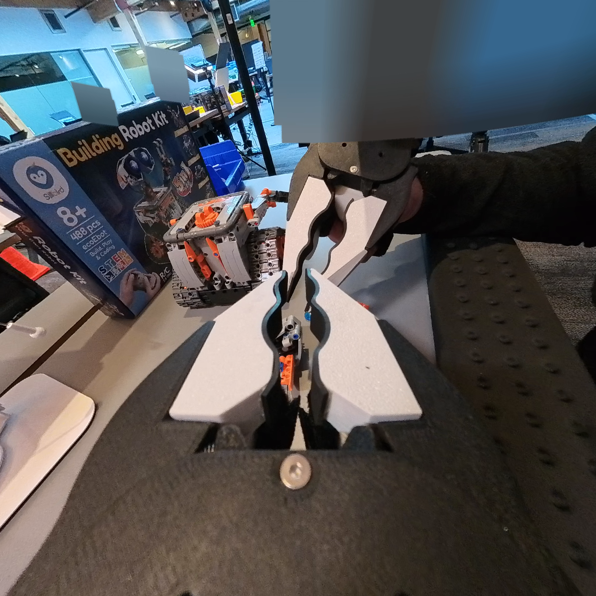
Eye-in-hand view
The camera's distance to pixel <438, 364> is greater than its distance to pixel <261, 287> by 4.1 in.
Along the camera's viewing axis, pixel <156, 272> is 16.1 in out.
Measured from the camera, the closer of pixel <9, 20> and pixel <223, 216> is pixel <223, 216>.
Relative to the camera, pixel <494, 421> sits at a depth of 6.7 in.
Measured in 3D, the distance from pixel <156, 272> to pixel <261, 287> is 14.5 in.
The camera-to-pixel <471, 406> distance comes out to 7.1 in.
